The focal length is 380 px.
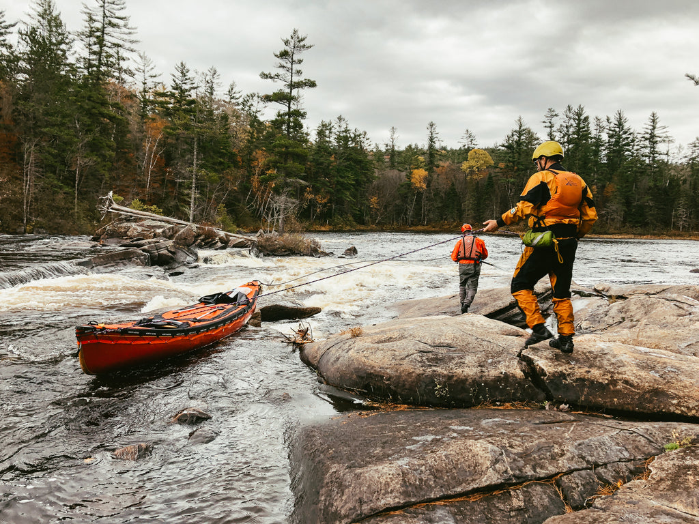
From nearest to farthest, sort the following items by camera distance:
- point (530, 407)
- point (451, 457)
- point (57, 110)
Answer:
point (451, 457)
point (530, 407)
point (57, 110)

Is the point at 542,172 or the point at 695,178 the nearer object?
the point at 542,172

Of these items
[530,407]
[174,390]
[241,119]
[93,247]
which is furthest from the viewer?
[241,119]

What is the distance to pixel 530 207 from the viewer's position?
14.2 ft

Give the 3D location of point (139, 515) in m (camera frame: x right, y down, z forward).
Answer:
(-1.79, 2.17, 3.22)

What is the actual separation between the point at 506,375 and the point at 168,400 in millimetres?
4616

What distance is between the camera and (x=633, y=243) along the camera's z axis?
4416 cm

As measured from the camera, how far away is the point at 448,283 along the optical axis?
16.7m

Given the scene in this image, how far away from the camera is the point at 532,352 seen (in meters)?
4.56

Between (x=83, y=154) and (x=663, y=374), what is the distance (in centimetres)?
4068

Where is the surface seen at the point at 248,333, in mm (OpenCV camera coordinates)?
(-2385, 1690, 8945)

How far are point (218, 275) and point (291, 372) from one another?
1158 cm

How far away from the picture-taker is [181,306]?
10.4m

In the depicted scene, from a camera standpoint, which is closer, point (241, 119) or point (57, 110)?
point (57, 110)

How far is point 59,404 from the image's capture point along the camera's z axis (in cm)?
516

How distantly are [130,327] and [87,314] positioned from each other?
15.5 ft

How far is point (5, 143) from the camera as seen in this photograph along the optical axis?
30078mm

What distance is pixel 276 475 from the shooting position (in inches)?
147

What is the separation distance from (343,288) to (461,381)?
33.7 feet

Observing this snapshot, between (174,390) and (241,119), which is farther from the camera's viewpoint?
(241,119)

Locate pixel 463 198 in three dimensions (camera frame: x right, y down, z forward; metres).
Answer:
(22.14, -12.43, 73.56)

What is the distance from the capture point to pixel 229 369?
6.62m

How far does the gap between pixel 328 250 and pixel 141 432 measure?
26.2 m
